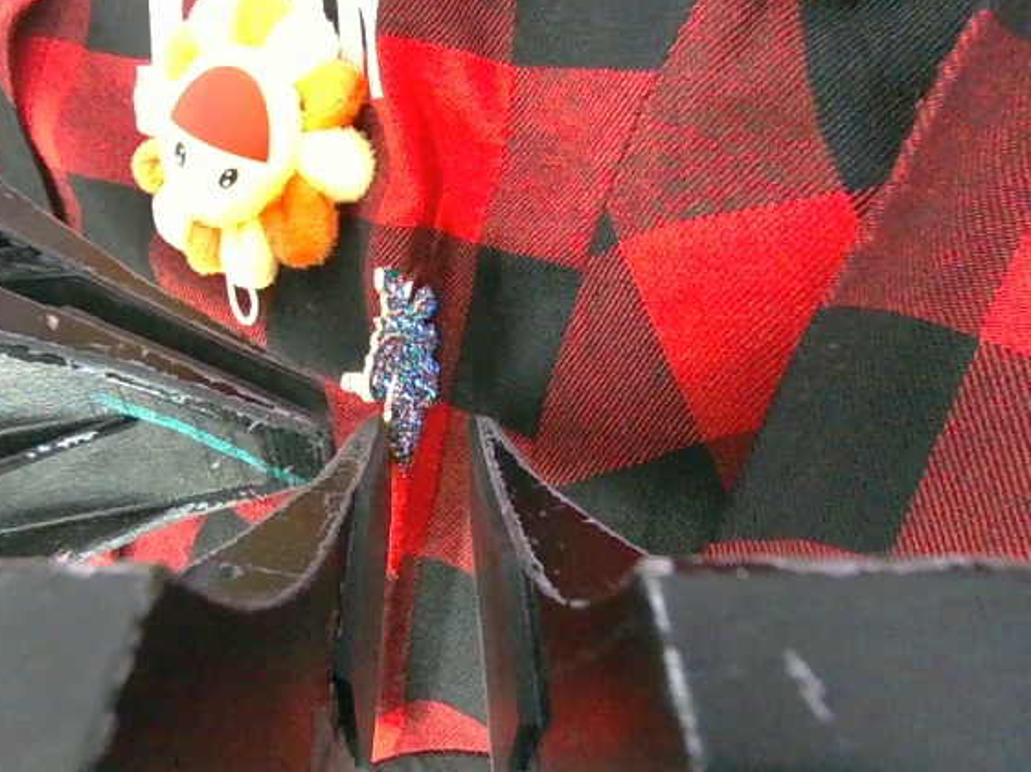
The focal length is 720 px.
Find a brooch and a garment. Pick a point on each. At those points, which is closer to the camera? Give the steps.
Brooch: pixel (399, 375), depth ~ 14.5 cm
Garment: pixel (702, 184), depth ~ 12.3 cm
Compare the depths: 12.3 < 14.5
Closer to the camera: garment
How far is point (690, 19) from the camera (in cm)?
12.0
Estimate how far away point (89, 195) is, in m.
0.21
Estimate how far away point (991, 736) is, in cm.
3.0
